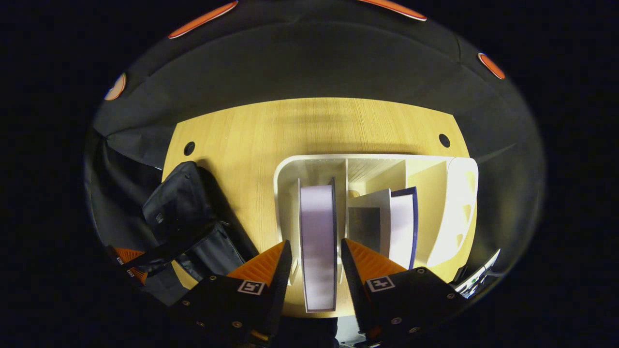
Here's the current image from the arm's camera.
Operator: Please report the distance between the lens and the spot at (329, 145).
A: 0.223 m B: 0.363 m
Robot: B
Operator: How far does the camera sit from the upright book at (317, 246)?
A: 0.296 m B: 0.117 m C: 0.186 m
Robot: B
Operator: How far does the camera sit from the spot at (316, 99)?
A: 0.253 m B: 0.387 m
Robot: B
